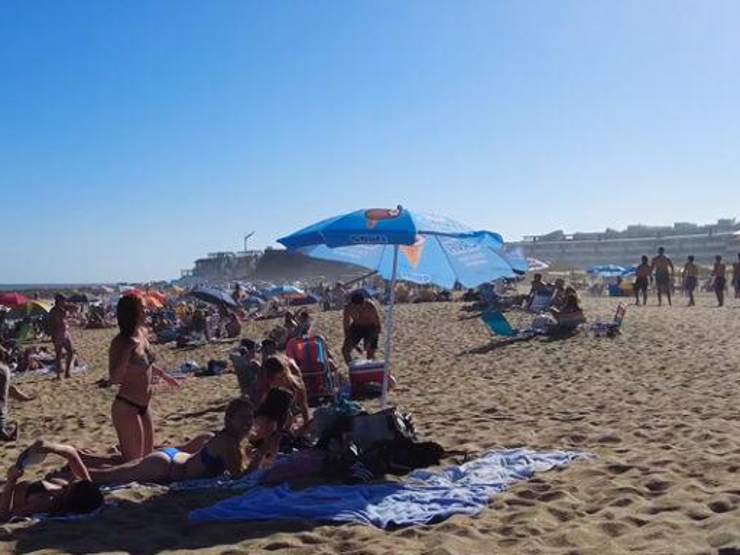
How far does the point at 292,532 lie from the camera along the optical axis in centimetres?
337

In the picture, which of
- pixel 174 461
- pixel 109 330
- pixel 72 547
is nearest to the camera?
pixel 72 547

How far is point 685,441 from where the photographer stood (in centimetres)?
467

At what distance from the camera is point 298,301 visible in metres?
27.5

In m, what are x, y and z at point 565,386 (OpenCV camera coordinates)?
(1.94, 1.09, 7.62)

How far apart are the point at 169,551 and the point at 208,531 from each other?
0.30m

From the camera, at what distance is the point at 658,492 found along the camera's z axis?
3622 millimetres

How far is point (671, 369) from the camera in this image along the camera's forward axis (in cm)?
831

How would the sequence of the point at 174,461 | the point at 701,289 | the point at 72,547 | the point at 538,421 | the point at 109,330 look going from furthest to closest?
the point at 701,289, the point at 109,330, the point at 538,421, the point at 174,461, the point at 72,547

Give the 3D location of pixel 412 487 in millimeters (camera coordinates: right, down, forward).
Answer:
(221, 1106, 3980)

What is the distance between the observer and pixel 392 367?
33.3 ft

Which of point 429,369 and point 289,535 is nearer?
point 289,535

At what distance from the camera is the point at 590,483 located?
3.88 m

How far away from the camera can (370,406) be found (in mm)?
7043

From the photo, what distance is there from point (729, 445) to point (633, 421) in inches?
43.6

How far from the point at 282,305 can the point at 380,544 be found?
2337 centimetres

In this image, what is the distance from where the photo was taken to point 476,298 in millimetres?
23211

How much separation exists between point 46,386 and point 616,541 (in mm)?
9421

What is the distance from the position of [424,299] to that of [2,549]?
2286 centimetres

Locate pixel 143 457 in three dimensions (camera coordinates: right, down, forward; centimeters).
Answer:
(-139, 111, 456)

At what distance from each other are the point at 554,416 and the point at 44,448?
3.84m

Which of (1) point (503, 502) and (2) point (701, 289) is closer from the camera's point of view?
(1) point (503, 502)
